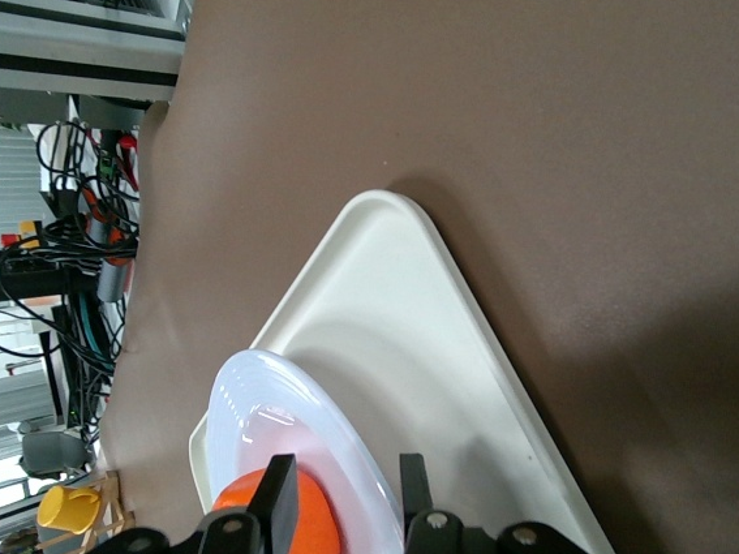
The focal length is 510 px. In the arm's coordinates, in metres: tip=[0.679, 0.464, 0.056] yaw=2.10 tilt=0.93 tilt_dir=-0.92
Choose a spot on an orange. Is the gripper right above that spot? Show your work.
Orange: pixel (317, 546)
Where the gripper would land: (452, 434)
Gap right in the image ≈ -0.049 m
Gap up in the image ≈ -0.064 m
Image right, in the arm's axes = (cos(yaw), sin(yaw)) = (cos(2.10), sin(2.10)) = (-0.505, 0.863)
Image up, in the arm's axes = (-sin(yaw), cos(yaw)) = (-0.863, -0.505)
Move = gap right · image right + gap up · image up = -0.049 · (-0.505, 0.863) + (-0.064) · (-0.863, -0.505) = (0.080, -0.010) m
Goal = tip + move = (0.679, 0.464) + (0.080, -0.010) = (0.759, 0.454) m
Length of the move = √(0.080² + (-0.010)²) = 0.081 m
Lined up (within 0.02 m)? 0.081 ≥ 0.02, so no
